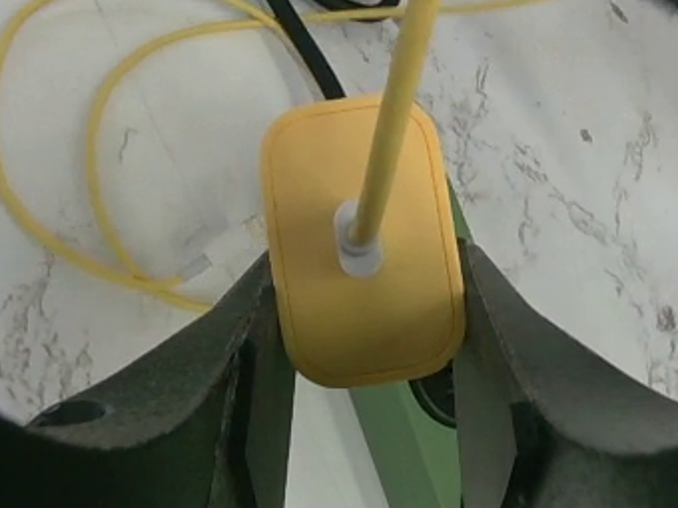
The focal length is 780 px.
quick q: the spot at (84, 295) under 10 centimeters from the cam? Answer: No.
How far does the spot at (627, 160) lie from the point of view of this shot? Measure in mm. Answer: 339 millimeters.
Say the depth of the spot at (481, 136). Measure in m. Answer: 0.307 meters.
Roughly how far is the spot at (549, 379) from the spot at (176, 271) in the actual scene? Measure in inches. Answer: 6.8 inches.
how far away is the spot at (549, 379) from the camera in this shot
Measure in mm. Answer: 85 millimeters.
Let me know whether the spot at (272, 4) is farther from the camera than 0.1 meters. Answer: Yes.
